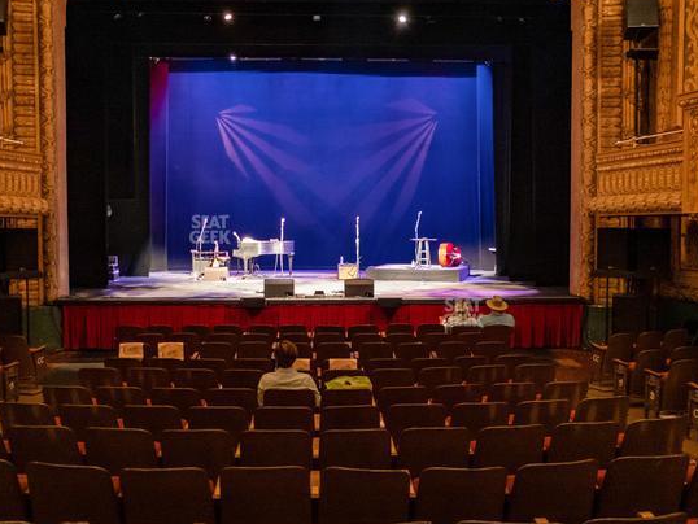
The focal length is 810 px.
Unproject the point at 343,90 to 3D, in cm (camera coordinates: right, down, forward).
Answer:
(-15, -441, 2066)

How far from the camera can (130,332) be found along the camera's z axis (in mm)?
9570

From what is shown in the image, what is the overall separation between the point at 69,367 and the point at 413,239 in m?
9.54

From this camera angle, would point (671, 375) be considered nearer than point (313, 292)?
Yes

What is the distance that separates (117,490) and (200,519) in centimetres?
62

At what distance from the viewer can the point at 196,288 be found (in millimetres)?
14736

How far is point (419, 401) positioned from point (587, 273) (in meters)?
7.99

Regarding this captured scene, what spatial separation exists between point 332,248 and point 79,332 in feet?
29.8

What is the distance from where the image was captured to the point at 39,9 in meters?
12.6

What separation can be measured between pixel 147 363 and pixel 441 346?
2.91 metres

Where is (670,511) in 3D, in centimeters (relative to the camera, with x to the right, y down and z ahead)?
(154, 120, 391)

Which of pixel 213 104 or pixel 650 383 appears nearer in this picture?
pixel 650 383

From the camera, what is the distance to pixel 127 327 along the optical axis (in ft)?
31.7

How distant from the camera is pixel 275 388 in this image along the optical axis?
18.6ft

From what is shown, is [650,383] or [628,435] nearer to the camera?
[628,435]

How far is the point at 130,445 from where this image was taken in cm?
423

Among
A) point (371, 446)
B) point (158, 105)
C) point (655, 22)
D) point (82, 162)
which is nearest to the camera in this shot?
point (371, 446)

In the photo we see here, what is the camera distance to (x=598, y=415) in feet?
17.7

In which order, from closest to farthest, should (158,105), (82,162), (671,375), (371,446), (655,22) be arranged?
(371,446), (671,375), (655,22), (82,162), (158,105)

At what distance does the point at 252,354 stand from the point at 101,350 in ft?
18.1

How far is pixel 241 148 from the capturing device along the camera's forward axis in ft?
67.0

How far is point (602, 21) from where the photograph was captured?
1285cm

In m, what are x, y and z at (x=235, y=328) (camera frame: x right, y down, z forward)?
(-1.38, 0.81, 9.84)
